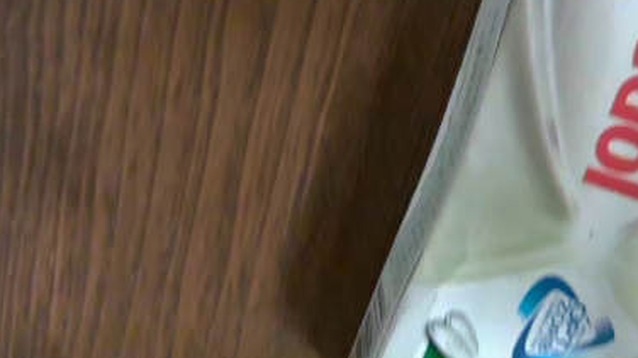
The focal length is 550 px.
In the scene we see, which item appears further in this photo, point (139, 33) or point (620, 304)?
point (139, 33)

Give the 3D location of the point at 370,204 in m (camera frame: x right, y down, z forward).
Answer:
(0.011, 0.005, 0.117)

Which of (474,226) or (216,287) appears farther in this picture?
(216,287)

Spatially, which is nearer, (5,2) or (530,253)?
(530,253)

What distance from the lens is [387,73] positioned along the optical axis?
110 millimetres

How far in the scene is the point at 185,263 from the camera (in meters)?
0.126

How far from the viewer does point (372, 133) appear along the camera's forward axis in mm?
114

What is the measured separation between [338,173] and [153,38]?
45mm

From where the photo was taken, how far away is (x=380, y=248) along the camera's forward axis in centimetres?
11.9

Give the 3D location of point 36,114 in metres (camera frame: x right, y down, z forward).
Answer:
(-0.058, -0.013, 0.124)

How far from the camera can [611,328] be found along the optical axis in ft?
0.281

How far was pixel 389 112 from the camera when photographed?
4.41 inches

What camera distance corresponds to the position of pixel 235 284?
0.126m

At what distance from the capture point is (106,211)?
4.98 inches

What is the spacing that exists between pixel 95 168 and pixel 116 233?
15 millimetres

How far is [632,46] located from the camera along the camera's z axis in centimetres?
7.6

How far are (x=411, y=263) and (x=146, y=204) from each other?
6.2 centimetres

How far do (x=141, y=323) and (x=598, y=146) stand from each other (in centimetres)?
10.5

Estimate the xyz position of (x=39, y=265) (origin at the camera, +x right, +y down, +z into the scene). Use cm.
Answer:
(-6.2, 2.0, 13.2)

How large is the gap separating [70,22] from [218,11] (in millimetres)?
30

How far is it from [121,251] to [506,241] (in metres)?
0.085

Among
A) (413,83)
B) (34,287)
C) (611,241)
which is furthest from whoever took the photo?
(34,287)

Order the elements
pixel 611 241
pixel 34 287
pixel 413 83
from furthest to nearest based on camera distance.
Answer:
pixel 34 287 → pixel 413 83 → pixel 611 241
